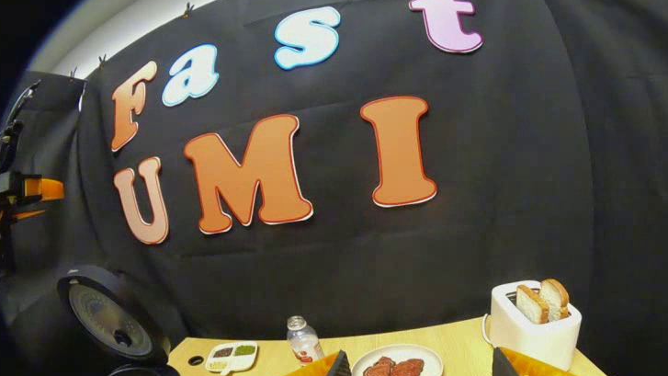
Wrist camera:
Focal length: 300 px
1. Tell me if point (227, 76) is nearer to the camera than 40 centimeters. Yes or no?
no
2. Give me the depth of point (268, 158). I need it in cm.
76.6 centimeters
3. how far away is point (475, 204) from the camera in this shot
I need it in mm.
686 millimeters
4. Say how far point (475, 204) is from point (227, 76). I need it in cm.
81.3 centimeters
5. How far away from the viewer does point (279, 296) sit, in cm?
79.4 centimeters
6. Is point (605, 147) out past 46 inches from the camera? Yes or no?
no
